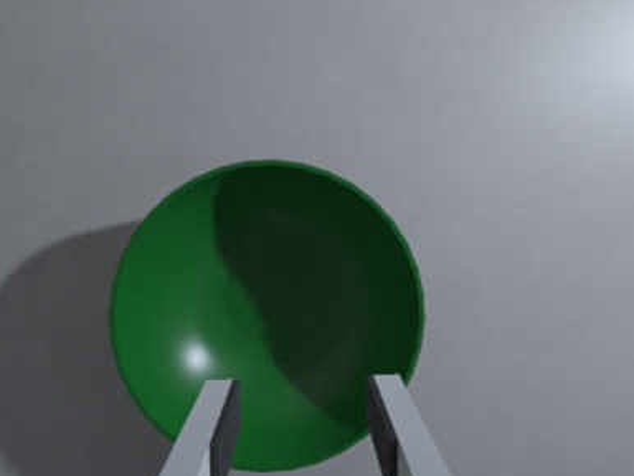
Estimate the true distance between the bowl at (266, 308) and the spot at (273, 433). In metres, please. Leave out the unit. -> 0.077
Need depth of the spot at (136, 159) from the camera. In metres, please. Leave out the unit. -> 0.261
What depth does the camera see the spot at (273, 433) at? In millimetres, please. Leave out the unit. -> 246
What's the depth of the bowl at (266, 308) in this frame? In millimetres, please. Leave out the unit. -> 273
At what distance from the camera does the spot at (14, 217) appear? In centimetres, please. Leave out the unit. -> 26.1
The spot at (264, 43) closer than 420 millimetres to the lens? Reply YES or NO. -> YES.
